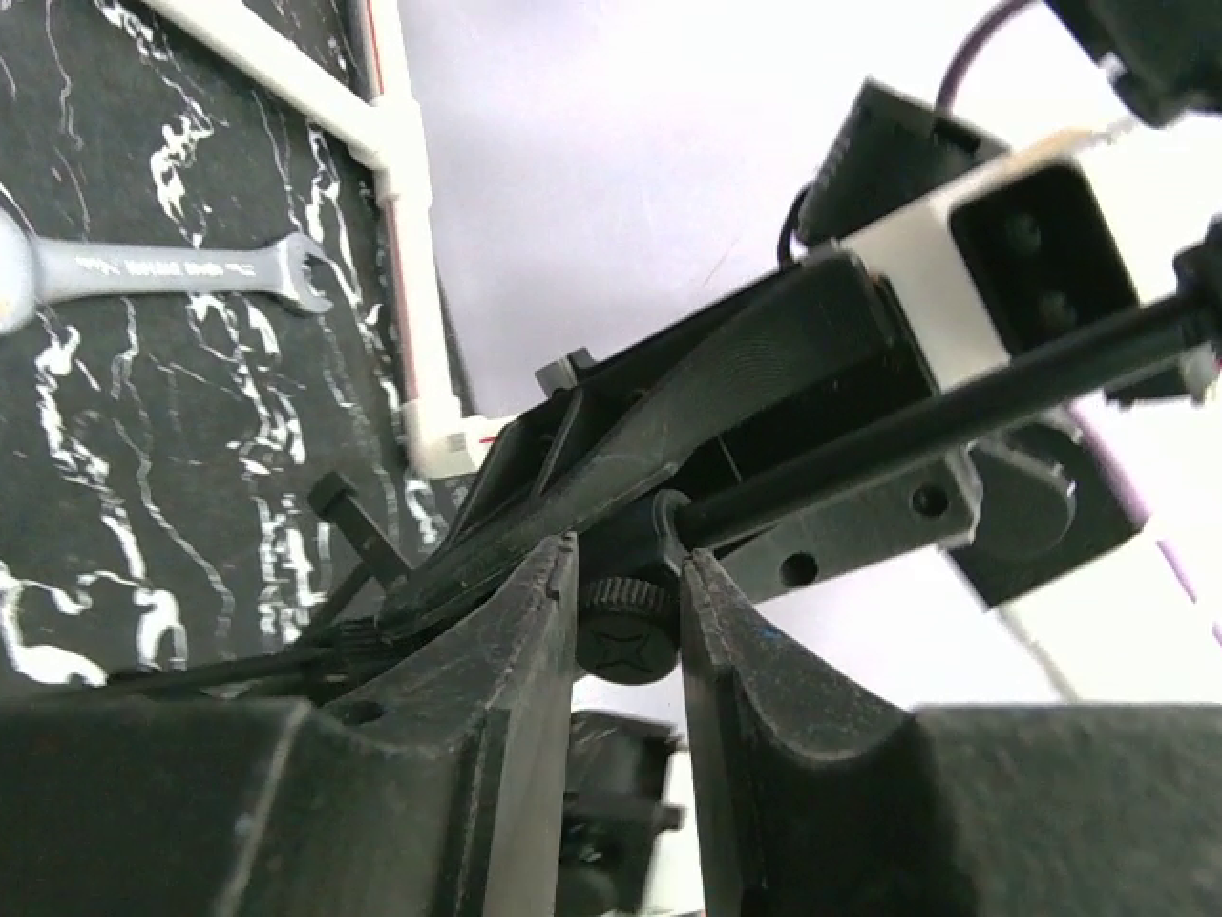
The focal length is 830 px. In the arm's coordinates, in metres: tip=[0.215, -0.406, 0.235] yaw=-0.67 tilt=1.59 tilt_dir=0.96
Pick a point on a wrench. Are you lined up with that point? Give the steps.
Wrench: pixel (39, 272)
Spot straight below the gripper: (626, 564)
Offset right in the image ≈ -0.024 m
Offset up in the image ≈ 0.149 m
Image right, in the arm's axes = (cos(yaw), sin(yaw)) = (cos(-0.67), sin(-0.67)) = (0.784, -0.621)
Image up, in the arm's axes = (-sin(yaw), cos(yaw)) = (0.621, 0.784)
Move = offset right × image right + offset up × image up = -0.024 × (0.784, -0.621) + 0.149 × (0.621, 0.784) = (0.074, 0.132) m
Goal = tip + move = (0.215, -0.406) + (0.074, 0.132) = (0.289, -0.274) m
Distance to move = √(0.074² + 0.132²) = 0.151 m
Lined up (within 0.02 m)? 0.151 ≥ 0.02, so no
